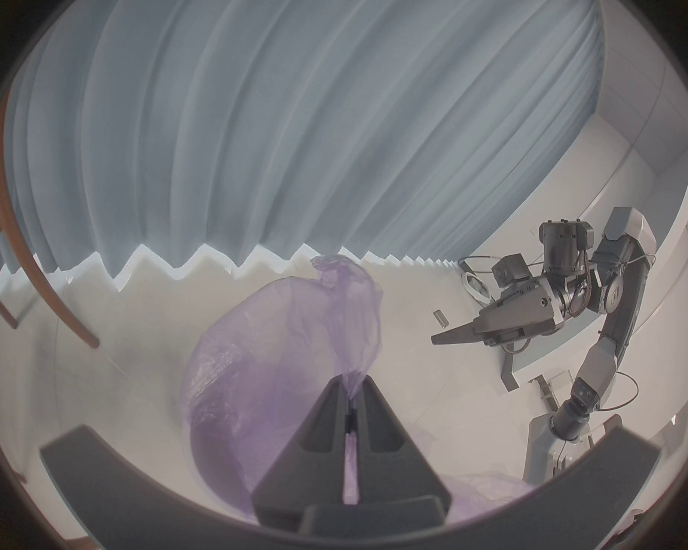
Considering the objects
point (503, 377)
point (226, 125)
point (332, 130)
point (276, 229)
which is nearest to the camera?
point (226, 125)

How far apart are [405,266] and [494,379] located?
1016 mm

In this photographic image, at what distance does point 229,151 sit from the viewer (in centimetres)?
37.3

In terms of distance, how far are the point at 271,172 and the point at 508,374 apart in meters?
1.765

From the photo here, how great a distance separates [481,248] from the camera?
1969 millimetres

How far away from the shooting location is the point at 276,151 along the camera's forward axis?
364 mm

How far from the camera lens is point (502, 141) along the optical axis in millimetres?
662

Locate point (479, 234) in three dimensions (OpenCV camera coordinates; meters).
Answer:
(1.318, -0.398, 1.634)

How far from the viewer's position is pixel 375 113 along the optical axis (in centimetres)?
39.2

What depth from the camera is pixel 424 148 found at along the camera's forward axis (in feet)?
1.951

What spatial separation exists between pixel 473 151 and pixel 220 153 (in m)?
0.940

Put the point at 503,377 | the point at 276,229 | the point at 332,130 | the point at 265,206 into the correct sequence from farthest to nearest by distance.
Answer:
the point at 503,377 → the point at 276,229 → the point at 265,206 → the point at 332,130

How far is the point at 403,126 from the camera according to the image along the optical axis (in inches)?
18.44

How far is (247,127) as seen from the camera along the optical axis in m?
0.334

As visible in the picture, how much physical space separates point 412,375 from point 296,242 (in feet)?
2.228

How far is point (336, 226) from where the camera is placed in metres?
0.737

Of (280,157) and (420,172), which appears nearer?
(280,157)

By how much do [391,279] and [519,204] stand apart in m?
1.782

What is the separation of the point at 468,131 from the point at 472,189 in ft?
1.488

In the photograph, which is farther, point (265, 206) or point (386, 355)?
point (386, 355)

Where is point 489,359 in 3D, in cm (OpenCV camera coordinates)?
(105.3, 61.3, 113.1)

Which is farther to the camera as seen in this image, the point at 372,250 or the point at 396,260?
the point at 396,260

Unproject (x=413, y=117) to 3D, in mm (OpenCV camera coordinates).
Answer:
(199, -454, 446)
